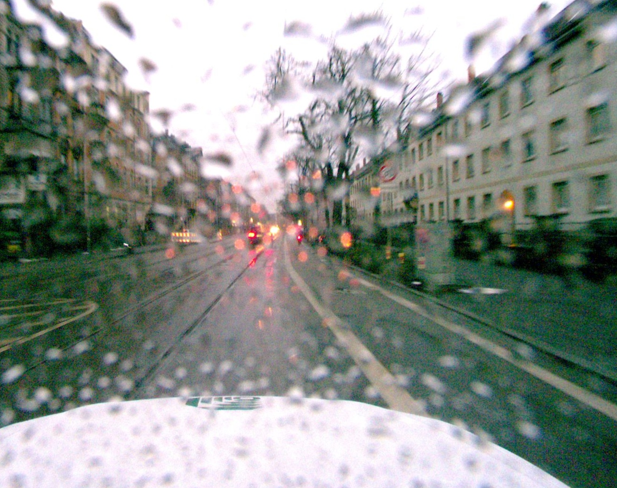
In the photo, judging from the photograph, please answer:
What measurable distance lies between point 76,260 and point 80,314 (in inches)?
652

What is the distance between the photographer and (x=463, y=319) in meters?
8.25

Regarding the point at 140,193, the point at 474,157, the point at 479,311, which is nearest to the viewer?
the point at 479,311

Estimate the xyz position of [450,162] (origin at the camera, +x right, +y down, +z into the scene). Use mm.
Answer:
(10983, -6685, 40221)

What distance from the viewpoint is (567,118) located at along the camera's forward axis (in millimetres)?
24590

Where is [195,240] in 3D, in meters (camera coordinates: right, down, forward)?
(-13.10, -0.35, 50.26)

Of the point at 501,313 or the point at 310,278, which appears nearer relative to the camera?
the point at 501,313

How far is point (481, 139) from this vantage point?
34054 millimetres

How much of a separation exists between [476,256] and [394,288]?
8.51 meters

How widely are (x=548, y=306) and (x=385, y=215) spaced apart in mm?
56675

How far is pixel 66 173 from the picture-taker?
33398mm

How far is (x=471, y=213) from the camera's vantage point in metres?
36.5

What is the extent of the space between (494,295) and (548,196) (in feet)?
59.9

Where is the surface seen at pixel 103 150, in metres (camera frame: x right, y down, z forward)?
(-20.19, -9.03, 41.30)

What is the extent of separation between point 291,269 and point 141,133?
1872 inches

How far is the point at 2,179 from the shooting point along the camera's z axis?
19.9 meters

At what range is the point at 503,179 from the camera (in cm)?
3116

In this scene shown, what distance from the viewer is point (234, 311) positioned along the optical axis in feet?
26.6

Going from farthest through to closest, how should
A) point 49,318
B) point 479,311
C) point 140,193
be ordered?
point 140,193, point 479,311, point 49,318

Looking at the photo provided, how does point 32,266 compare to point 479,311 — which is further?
point 32,266

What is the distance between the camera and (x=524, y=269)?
1557 cm

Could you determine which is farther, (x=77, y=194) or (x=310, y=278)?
(x=77, y=194)

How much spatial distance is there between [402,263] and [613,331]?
7.34 meters
